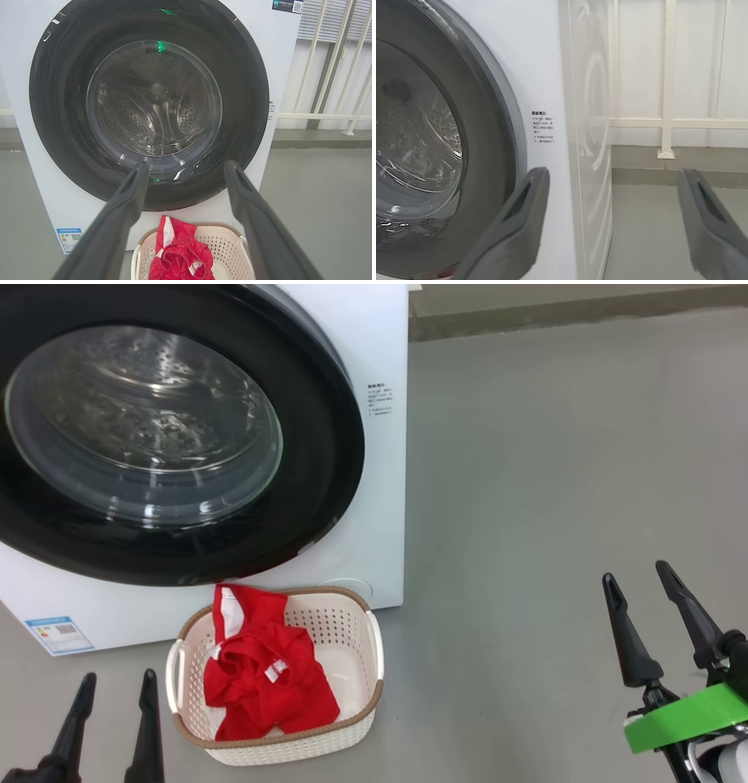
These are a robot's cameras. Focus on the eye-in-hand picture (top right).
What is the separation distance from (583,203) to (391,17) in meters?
0.424

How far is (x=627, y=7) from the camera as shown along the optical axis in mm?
1455

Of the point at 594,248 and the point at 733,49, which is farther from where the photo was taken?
the point at 733,49

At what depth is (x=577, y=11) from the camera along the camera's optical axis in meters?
0.551

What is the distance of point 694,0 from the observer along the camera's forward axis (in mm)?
1377

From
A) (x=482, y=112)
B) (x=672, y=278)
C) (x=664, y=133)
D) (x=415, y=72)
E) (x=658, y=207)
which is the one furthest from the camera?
(x=664, y=133)

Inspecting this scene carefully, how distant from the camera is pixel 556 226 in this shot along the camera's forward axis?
1.837ft

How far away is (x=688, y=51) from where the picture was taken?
4.729 feet

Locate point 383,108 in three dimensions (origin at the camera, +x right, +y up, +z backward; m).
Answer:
(-0.321, 0.057, -0.629)

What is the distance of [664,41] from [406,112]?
3.881 feet

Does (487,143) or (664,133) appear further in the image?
(664,133)

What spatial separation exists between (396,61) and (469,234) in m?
0.311

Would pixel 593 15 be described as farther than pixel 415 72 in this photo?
Yes

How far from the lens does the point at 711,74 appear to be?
1439 mm

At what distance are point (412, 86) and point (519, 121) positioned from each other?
0.206 m

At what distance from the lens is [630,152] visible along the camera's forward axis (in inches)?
62.19

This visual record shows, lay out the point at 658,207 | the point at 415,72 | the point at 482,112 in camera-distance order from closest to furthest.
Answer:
the point at 482,112 < the point at 415,72 < the point at 658,207

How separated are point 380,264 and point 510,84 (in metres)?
0.442

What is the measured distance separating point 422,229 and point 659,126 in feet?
3.716

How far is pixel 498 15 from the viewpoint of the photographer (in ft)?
1.568

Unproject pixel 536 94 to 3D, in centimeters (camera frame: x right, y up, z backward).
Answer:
(-3.7, 6.8, -49.8)

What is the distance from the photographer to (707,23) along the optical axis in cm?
138.7

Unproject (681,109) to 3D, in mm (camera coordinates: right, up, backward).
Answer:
(576, 149, -1523)
